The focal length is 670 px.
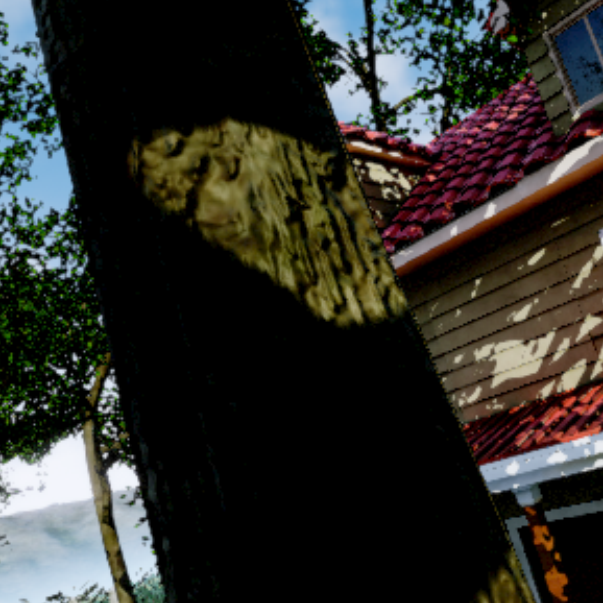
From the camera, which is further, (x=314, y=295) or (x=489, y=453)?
(x=489, y=453)

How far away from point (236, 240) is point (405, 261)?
296 inches

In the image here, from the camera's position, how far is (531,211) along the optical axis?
7.78 meters

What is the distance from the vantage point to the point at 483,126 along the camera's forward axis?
10.7 meters

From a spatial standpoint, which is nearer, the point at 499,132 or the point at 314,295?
the point at 314,295

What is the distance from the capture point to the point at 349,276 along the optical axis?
4.08 feet

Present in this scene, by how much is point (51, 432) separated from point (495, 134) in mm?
22029

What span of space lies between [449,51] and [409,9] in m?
7.83

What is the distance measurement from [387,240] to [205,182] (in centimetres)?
797

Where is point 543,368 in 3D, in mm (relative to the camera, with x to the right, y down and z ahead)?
(2924, 798, 7649)

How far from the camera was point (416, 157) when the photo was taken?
10.8 metres

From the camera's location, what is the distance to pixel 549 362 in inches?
299

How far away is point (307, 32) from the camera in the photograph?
32449 millimetres

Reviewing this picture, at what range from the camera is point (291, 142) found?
52.5 inches

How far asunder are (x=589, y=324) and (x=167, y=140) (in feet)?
22.9

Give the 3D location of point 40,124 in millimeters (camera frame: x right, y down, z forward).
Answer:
(-7779, -5388, 22125)

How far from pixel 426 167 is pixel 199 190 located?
33.6 feet

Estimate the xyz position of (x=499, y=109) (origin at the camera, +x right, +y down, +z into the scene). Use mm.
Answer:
(3333, -3177, 10882)

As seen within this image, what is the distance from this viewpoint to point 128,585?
74.4ft

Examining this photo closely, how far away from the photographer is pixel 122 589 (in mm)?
22601

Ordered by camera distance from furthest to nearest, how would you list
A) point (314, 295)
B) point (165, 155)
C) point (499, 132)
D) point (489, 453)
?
1. point (499, 132)
2. point (489, 453)
3. point (165, 155)
4. point (314, 295)

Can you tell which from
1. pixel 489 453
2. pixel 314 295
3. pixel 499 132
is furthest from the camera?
pixel 499 132
